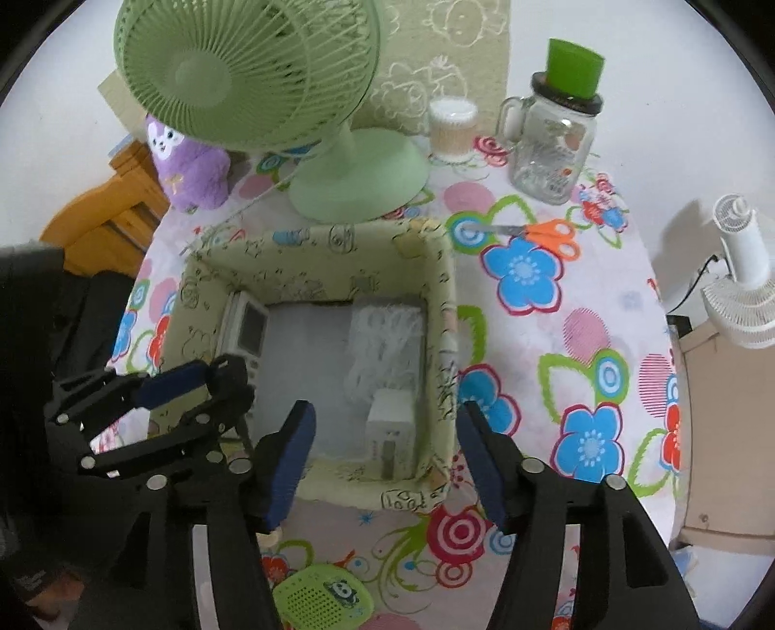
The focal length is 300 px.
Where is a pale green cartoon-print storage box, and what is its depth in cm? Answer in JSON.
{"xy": [380, 259], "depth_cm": 19.2}
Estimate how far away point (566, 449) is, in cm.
19.5
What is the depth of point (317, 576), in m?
0.177
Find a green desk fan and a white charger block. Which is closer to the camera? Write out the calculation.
Green desk fan: pixel (278, 95), depth ≈ 13.0 cm
White charger block: pixel (391, 425), depth ≈ 15.0 cm
Depths: 13.0 < 15.0
Closer: green desk fan
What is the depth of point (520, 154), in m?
0.251
